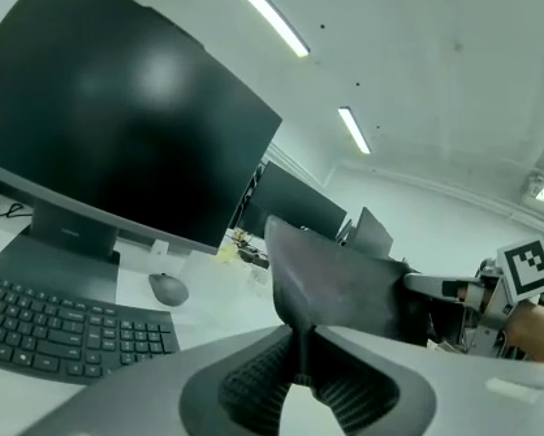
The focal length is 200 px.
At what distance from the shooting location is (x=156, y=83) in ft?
0.834

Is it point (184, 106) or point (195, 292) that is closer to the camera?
point (184, 106)

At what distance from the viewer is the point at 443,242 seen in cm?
267.6

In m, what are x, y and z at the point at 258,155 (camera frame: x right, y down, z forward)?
(-0.029, -0.127, 0.393)

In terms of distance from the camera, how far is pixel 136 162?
0.892 ft

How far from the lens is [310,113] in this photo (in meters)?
3.875

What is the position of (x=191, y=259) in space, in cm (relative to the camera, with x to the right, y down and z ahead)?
(-17.9, 9.0, 42.2)

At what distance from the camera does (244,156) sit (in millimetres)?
376

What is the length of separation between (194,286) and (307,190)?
0.784 meters

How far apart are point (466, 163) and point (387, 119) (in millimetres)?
1726

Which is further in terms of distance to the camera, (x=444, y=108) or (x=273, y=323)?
(x=444, y=108)

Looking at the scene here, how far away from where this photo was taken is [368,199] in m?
3.840

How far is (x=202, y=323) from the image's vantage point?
337 mm

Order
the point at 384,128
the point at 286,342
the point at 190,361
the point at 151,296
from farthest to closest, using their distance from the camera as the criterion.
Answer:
the point at 384,128, the point at 151,296, the point at 286,342, the point at 190,361

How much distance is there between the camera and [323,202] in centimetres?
109.1

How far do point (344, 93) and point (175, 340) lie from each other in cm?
385.2

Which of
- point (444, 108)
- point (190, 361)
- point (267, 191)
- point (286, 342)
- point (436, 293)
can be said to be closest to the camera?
point (190, 361)

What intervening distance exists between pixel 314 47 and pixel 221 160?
3.244 metres

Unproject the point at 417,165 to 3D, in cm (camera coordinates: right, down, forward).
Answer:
(297.3, -114.0, 337.5)

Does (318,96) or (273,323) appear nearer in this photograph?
(273,323)

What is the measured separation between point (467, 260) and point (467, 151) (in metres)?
1.907

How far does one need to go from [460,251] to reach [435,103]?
248.1 centimetres

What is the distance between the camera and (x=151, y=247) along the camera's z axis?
49.7cm
